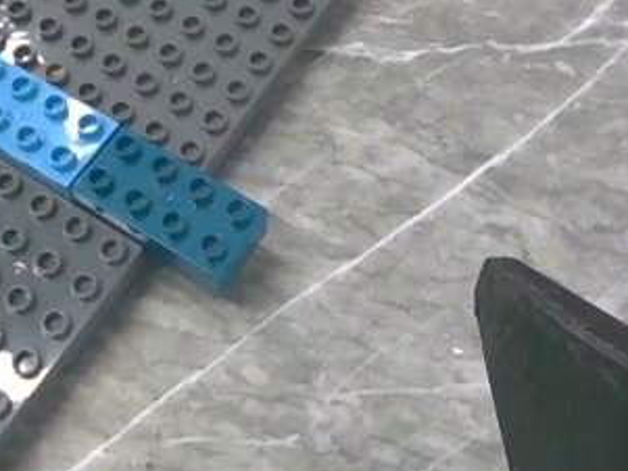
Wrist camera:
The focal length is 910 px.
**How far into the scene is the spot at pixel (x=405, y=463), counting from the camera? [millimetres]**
320 millimetres.

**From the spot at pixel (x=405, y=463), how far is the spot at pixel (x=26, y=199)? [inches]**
6.4 inches.

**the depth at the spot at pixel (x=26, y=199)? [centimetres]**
32.3 centimetres.

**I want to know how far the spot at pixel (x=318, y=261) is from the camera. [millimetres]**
346 millimetres.

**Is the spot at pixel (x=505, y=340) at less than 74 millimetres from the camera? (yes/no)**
No.

